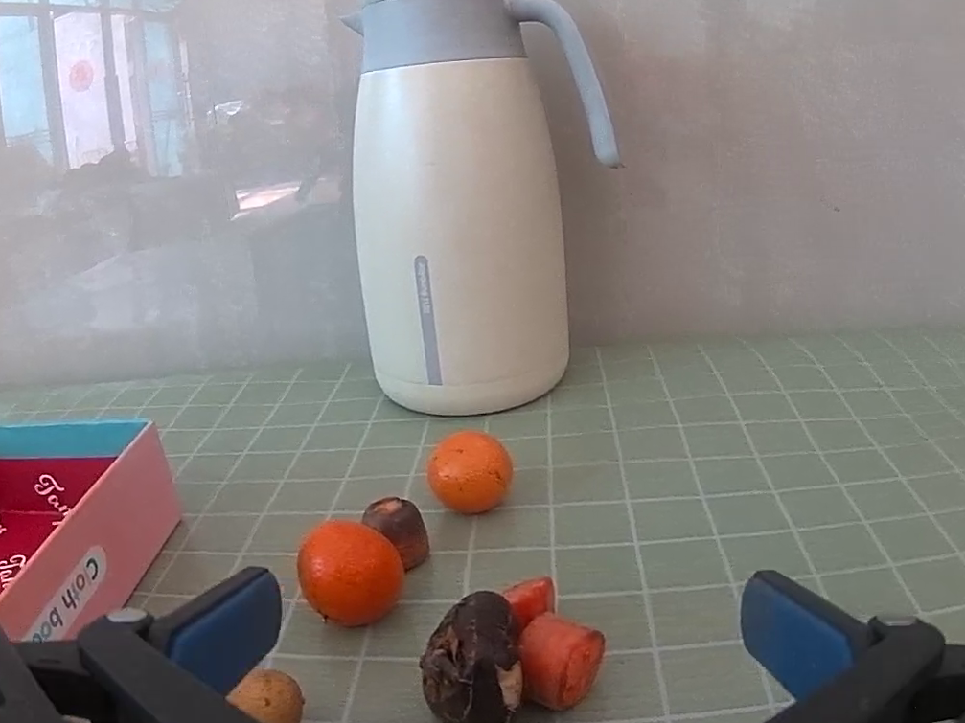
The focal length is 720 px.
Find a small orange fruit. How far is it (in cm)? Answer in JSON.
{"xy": [346, 562], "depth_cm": 25.7}
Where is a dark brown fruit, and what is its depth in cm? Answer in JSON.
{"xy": [473, 684], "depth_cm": 20.1}
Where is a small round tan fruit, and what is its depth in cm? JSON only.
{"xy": [271, 696], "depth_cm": 21.1}
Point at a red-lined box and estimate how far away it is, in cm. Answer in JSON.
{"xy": [53, 553], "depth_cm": 23.5}
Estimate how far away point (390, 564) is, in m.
0.266
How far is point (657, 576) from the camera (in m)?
0.290
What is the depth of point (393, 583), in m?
0.267
